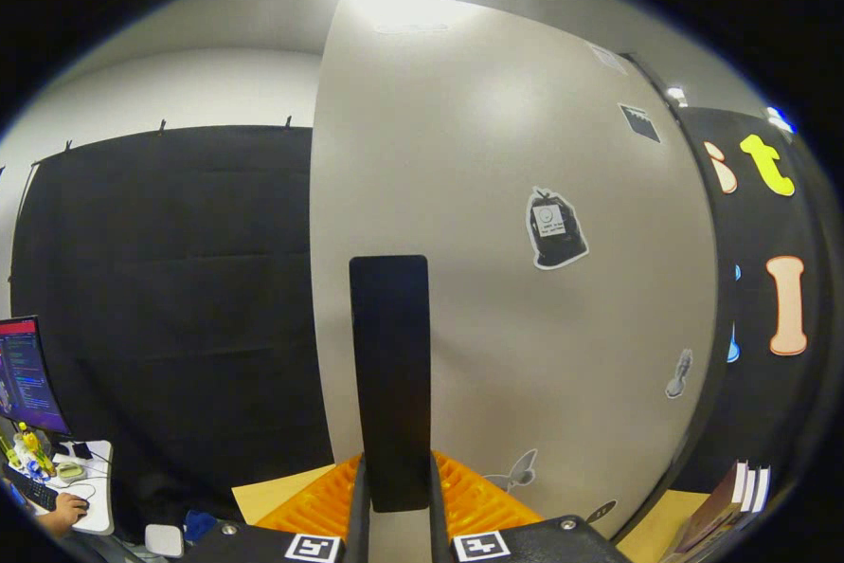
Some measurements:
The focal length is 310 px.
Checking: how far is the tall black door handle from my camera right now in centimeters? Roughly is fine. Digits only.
12
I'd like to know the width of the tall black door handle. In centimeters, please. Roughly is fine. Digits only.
3
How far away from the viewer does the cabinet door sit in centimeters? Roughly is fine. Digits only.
16
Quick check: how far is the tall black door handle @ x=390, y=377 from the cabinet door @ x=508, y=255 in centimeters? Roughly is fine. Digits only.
10
